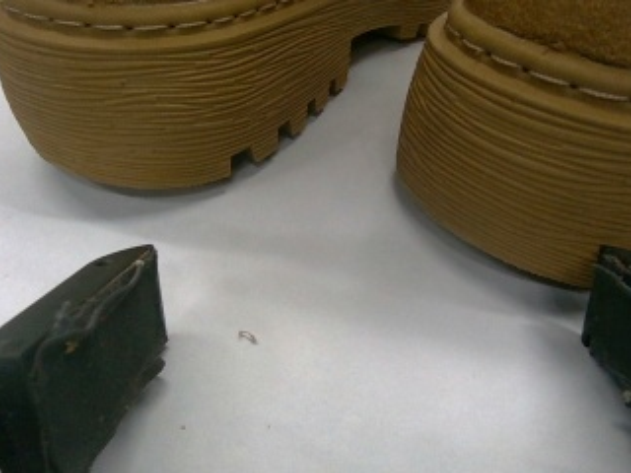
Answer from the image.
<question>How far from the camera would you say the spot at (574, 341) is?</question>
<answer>~98 mm</answer>
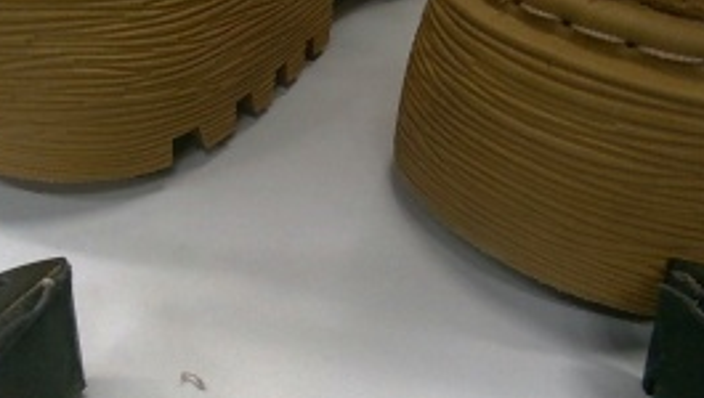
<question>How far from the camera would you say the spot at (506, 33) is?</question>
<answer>~97 mm</answer>
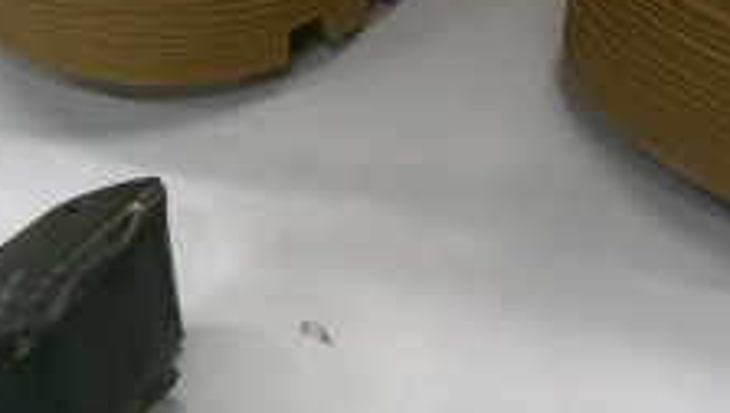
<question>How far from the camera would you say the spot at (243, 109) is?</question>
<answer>~133 mm</answer>
